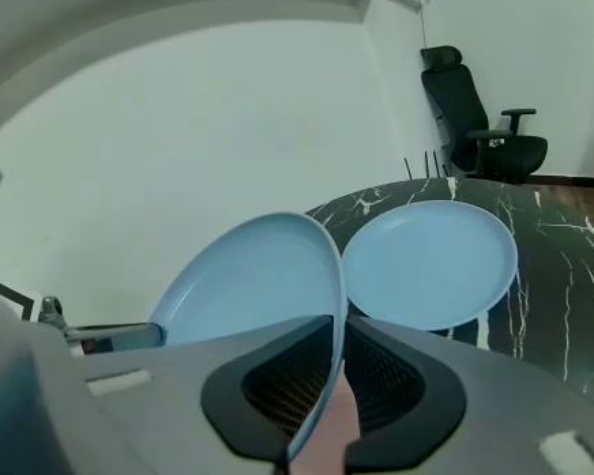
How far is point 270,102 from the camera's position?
0.524m

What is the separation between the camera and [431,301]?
0.208 meters

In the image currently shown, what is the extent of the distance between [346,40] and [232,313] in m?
1.018

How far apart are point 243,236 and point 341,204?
38.4 cm

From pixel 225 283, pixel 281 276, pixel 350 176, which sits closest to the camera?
pixel 281 276

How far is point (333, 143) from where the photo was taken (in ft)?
2.237

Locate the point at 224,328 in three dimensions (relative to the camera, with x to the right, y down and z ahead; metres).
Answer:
(-0.068, 0.083, 0.182)

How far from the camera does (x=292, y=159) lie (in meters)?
0.604

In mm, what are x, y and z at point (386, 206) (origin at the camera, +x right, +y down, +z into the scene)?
(203, -71, 431)

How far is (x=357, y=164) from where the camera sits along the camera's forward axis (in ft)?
2.527

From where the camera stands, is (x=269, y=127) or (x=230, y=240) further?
(x=269, y=127)

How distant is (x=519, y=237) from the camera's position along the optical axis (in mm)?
187

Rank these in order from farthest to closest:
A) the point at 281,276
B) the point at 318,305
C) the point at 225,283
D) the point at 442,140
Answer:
the point at 442,140 > the point at 225,283 > the point at 281,276 > the point at 318,305

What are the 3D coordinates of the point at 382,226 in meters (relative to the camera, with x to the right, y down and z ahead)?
(0.151, -0.018, 0.340)

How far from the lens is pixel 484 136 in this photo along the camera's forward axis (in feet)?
2.127

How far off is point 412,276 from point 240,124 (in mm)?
531

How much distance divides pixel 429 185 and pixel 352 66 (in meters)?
0.658

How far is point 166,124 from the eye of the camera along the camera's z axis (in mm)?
401

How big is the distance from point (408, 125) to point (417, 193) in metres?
0.760

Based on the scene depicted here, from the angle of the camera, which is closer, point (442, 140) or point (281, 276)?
point (281, 276)

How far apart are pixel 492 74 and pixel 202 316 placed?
1.792m

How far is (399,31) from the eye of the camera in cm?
67.2

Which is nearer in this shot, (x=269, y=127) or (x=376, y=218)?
(x=376, y=218)
